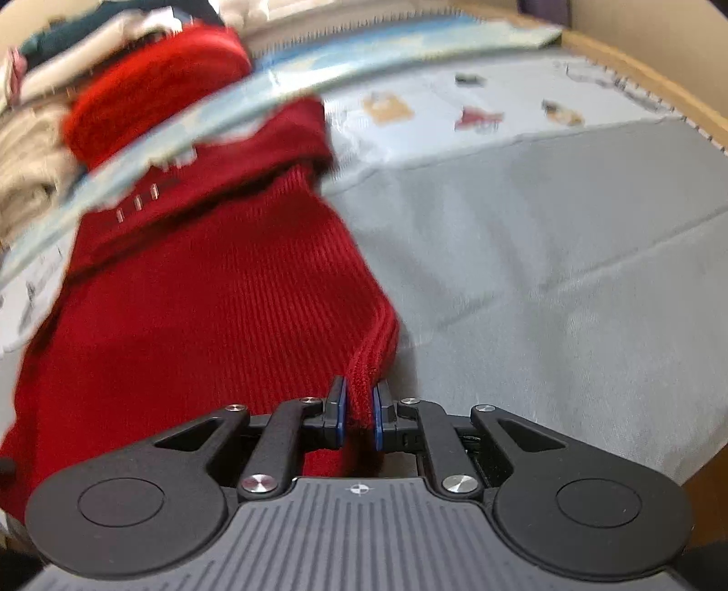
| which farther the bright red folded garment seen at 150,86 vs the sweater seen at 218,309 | The bright red folded garment. |
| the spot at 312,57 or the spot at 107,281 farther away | The spot at 312,57. |
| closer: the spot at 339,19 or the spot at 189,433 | The spot at 189,433. |
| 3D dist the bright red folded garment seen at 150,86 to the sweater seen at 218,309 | 78.1 cm. |
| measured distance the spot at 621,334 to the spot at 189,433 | 25.6 cm. |
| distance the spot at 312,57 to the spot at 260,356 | 83.4 cm. |
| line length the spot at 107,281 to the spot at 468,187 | 44.5 cm. |
